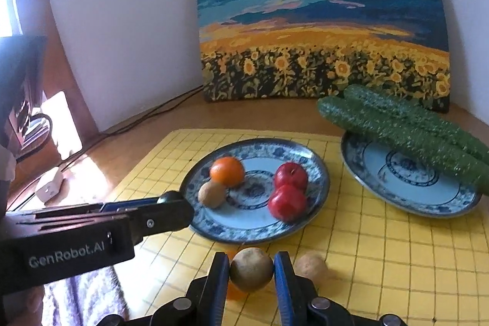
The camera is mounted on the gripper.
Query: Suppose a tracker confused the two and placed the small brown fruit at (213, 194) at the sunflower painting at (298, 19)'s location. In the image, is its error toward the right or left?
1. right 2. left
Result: 1
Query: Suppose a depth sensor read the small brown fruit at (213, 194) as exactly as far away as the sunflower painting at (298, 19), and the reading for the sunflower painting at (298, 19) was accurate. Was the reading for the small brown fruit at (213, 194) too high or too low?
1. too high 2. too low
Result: 1
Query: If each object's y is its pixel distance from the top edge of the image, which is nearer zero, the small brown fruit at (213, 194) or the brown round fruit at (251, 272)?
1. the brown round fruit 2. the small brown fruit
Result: 2
